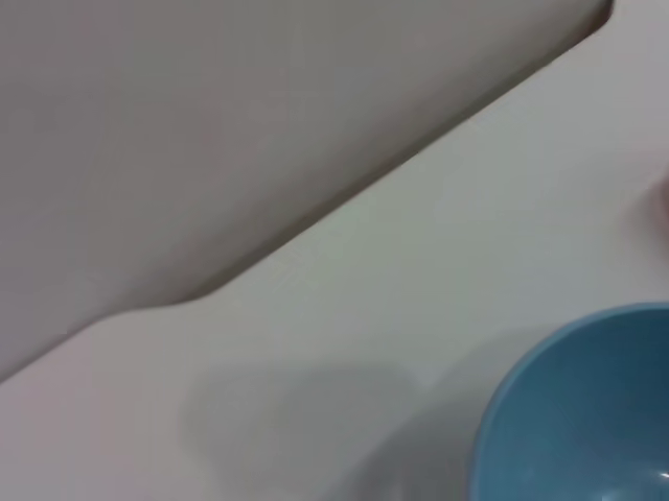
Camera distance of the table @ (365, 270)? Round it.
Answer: roughly 33 cm
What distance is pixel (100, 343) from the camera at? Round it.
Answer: roughly 32 cm
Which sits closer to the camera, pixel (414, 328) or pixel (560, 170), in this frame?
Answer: pixel (414, 328)
